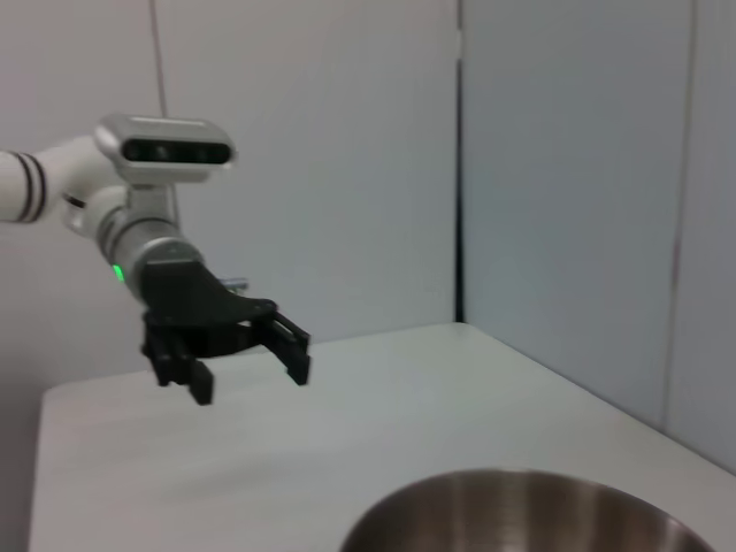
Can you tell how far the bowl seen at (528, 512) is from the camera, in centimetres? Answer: 48.3 cm.
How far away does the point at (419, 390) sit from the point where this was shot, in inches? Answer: 33.1 in.
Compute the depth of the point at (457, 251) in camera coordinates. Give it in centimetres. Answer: 106.1 cm.
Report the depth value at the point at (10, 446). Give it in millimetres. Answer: 869 mm.
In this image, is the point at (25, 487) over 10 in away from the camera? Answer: Yes.
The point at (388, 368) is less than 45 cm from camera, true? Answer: No.
